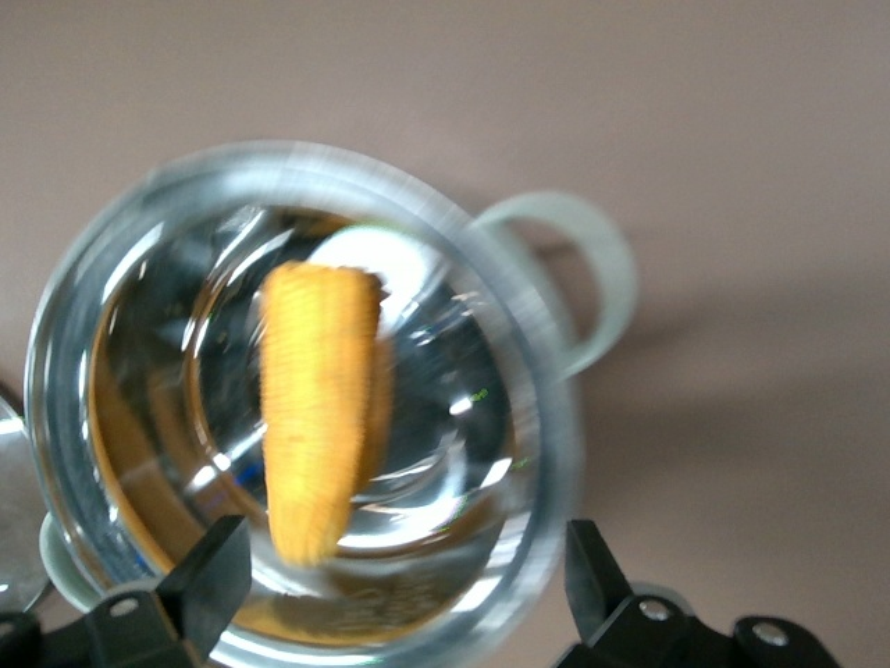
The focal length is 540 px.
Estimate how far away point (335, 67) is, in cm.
31.9
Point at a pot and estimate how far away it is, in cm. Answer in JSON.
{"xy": [536, 419], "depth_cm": 21.4}
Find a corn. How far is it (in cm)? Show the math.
Location: (320, 405)
Endpoints: (326, 265), (326, 560)
Size in pixels = 560 - 265 = 295 px
Actual size ≈ 13.9 cm
Depth = focal length · actual size / size in pixels = 540 · 13.9 / 295 = 25.4 cm
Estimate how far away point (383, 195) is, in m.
0.202
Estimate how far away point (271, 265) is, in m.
0.274
